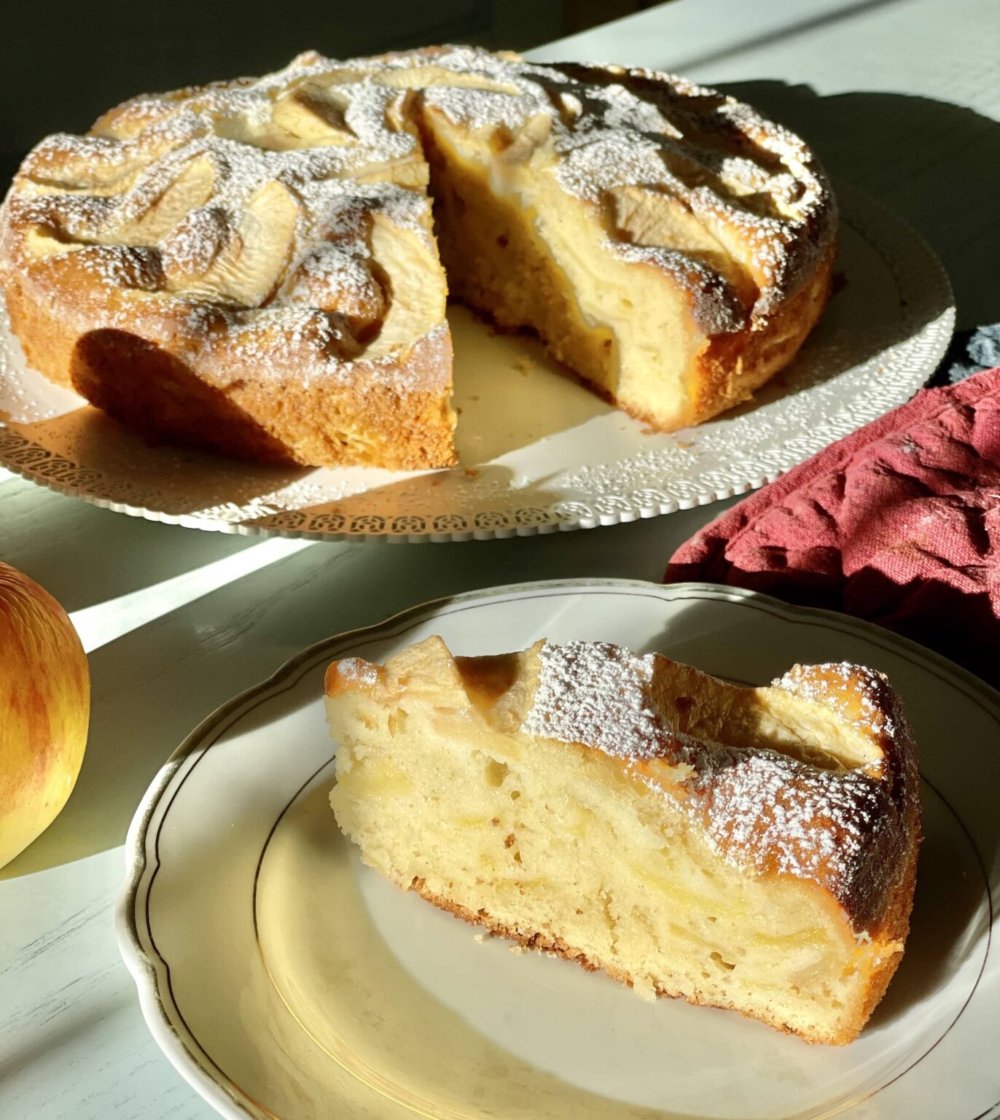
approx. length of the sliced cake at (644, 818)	11.5 centimeters
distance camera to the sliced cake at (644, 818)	33.8 centimeters
